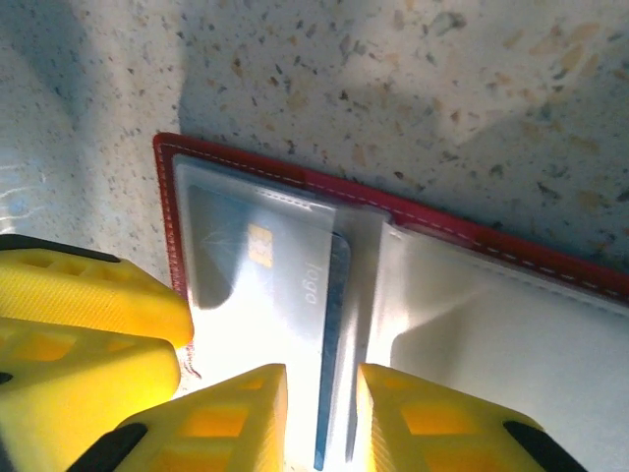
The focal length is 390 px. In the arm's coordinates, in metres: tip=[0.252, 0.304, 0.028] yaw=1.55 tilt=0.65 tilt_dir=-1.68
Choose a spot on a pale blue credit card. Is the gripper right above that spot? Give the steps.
Pale blue credit card: pixel (265, 280)
Spot straight below the gripper: (348, 356)
Gap right in the picture ≈ -0.026 m
Gap up in the picture ≈ 0.015 m
Picture right, in the arm's axes = (cos(yaw), sin(yaw)) = (cos(1.55), sin(1.55)) = (0.021, 1.000)
Picture up, in the arm's axes = (-sin(yaw), cos(yaw)) = (-1.000, 0.021)
Move = gap right × picture right + gap up × picture up = -0.026 × (0.021, 1.000) + 0.015 × (-1.000, 0.021) = (-0.016, -0.026) m
Target = tip + move = (0.252, 0.304) + (-0.016, -0.026) = (0.236, 0.278) m
Length of the move = √((-0.016)² + (-0.026)²) = 0.031 m
Lined up (within 0.02 m)? 0.031 ≥ 0.02, so no
